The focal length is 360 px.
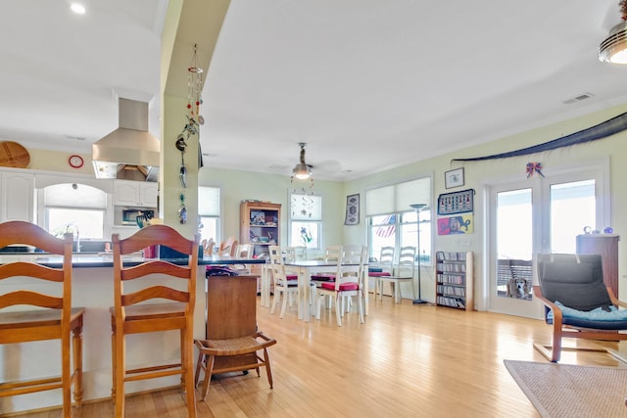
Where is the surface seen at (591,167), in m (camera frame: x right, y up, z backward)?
(3.44, 0.51, -4.44)

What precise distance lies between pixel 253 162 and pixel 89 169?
2982mm

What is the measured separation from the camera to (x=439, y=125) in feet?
16.8

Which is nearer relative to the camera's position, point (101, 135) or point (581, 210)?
point (581, 210)

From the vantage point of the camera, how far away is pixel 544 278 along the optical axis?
3.79 m

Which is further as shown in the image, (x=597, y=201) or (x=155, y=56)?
(x=597, y=201)

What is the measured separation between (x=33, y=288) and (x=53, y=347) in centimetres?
39

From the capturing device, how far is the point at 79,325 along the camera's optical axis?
2.16 metres

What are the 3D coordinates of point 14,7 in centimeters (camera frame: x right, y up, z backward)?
(-213, 144, -255)

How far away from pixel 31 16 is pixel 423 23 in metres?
2.92

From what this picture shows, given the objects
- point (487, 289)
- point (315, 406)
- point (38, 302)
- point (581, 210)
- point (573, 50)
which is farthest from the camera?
point (487, 289)

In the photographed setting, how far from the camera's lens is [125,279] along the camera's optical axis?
192cm

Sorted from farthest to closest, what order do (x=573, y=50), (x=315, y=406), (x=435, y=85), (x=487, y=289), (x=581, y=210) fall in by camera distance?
(x=487, y=289) → (x=581, y=210) → (x=435, y=85) → (x=573, y=50) → (x=315, y=406)

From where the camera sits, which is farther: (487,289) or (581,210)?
(487,289)

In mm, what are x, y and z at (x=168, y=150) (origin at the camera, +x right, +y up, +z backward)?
(-1098, 444, -2709)

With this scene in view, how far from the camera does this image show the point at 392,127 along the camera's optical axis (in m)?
5.24

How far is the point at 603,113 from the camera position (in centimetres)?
427

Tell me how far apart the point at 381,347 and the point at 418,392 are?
1.09 m

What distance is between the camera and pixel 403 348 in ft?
11.5

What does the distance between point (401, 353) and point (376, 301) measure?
3136 mm

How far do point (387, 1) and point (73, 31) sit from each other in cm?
245

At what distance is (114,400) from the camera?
2.28 m

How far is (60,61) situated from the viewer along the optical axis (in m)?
3.33
